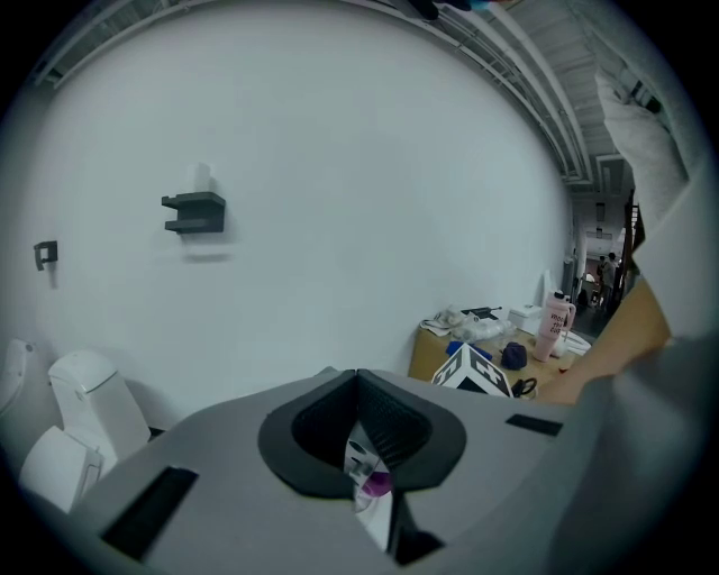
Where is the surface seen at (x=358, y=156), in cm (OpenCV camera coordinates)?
(0.2, -44.3, 48.5)

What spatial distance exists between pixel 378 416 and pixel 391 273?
0.563 metres

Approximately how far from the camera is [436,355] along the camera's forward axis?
594mm

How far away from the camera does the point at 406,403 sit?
6.5 centimetres

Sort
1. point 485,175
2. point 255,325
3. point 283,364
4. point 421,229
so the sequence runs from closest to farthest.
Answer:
point 255,325 < point 283,364 < point 421,229 < point 485,175

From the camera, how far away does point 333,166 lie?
1.539ft

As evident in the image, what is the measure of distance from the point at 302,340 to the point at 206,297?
0.353 m

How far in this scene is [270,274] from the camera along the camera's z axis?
1.594ft

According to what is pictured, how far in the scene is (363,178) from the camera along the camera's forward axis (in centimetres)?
50.7

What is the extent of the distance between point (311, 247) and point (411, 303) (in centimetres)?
44.6

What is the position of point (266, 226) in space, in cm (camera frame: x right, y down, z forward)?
(-27.3, -18.5, 45.2)

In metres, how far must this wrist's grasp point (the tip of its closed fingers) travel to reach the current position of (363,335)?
0.543

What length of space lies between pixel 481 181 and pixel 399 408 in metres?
1.068

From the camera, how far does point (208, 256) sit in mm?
411

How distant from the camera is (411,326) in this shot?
2.315ft

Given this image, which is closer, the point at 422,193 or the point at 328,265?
the point at 328,265

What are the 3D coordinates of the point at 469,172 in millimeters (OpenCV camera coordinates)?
(539, -567, 644)

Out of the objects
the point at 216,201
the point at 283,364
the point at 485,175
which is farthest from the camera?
the point at 485,175

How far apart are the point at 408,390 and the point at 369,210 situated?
55.9cm

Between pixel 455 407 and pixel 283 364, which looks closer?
pixel 455 407

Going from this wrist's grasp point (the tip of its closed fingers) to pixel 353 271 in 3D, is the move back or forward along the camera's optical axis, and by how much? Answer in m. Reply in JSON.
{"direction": "forward", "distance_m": 0.459}

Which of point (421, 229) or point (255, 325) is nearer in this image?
point (255, 325)

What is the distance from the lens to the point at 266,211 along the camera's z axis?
17.40 inches

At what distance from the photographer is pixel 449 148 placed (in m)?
0.584

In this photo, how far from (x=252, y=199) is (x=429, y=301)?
762mm

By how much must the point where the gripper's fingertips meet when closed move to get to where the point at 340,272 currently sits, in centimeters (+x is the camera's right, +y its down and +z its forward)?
(-6.6, -10.7, 44.6)

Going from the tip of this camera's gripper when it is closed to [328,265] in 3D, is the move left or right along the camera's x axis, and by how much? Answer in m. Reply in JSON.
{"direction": "left", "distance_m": 0.104}
